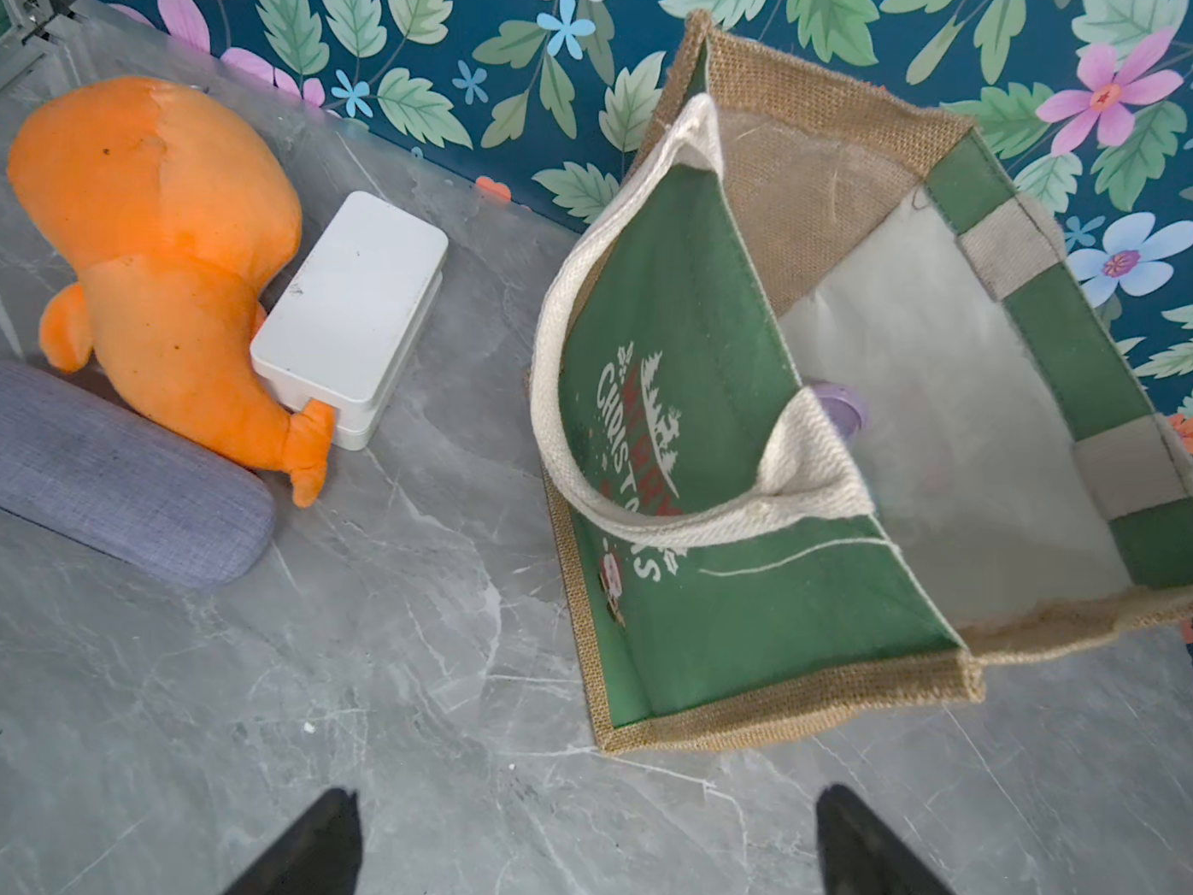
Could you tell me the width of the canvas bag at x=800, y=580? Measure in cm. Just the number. 27.2
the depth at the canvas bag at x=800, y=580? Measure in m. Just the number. 0.195
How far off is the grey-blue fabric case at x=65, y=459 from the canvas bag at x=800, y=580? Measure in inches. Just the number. 12.8
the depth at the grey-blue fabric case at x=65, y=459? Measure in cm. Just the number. 26.4
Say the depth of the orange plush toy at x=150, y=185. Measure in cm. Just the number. 28.0
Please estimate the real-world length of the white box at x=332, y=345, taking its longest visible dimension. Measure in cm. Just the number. 14.1
